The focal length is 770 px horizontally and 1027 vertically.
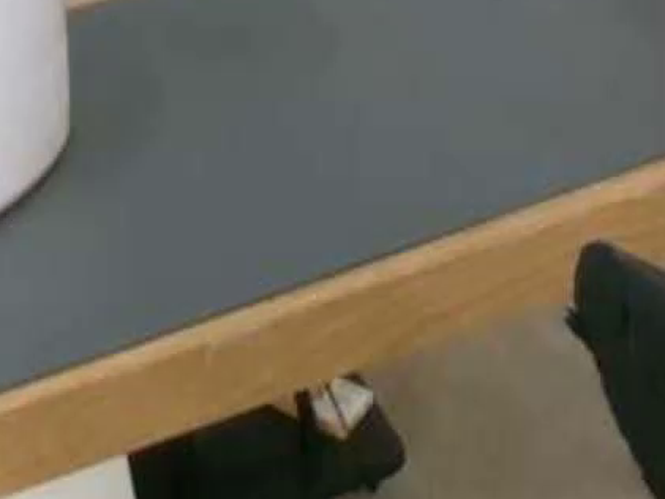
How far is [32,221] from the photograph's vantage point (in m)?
0.286

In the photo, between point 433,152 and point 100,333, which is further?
point 433,152

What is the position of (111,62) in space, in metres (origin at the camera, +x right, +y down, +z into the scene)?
(-0.128, -0.081, 0.431)

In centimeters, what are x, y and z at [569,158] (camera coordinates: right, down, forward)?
(8.3, -2.4, 29.1)

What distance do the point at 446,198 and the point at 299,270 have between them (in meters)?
0.060

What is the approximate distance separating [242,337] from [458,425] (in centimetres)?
124.5

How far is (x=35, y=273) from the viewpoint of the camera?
254mm

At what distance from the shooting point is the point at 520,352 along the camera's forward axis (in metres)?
1.587

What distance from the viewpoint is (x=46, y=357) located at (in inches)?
8.71

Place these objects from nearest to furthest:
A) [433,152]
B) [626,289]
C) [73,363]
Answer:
[626,289]
[73,363]
[433,152]

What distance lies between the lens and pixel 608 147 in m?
0.294

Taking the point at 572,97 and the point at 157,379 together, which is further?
the point at 572,97

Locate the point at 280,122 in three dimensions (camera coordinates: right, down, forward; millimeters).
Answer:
(-24, -42, 338)

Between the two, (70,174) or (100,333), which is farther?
(70,174)

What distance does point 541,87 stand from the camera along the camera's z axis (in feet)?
1.110

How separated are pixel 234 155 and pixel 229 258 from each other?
0.069 metres

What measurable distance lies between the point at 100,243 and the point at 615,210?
0.178 m

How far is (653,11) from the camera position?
39.0 cm

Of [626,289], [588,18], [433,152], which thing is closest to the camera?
[626,289]

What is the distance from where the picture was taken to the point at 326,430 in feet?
4.362

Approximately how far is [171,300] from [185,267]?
0.016 metres

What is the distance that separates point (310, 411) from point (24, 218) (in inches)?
42.57

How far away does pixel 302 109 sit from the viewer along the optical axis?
345 millimetres
